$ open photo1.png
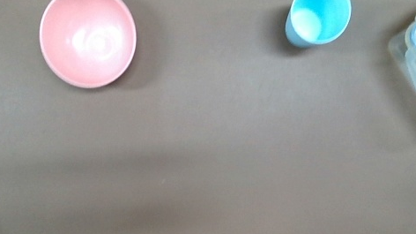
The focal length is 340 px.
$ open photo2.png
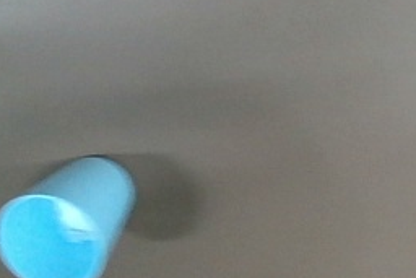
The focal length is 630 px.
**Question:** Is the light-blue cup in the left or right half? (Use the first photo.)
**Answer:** right

